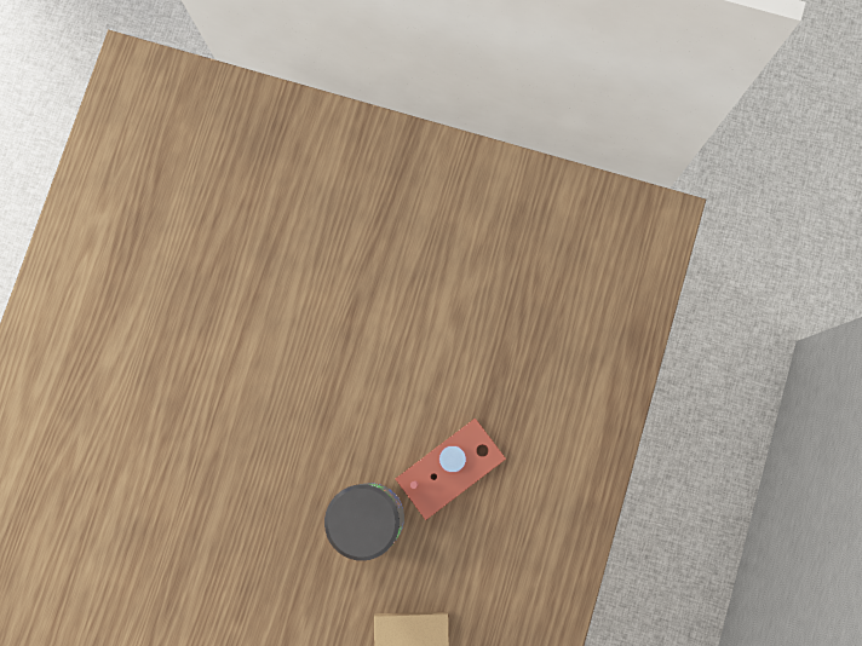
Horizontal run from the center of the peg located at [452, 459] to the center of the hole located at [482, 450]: 0.034 meters
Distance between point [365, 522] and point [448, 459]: 0.132 meters
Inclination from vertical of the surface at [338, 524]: 90°
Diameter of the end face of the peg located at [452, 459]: 0.028 meters
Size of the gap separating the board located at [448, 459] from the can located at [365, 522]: 0.010 meters
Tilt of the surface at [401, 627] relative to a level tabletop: 0°
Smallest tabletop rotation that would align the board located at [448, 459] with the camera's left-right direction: 37°
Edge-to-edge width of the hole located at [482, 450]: 0.014 meters
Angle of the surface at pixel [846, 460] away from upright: 0°
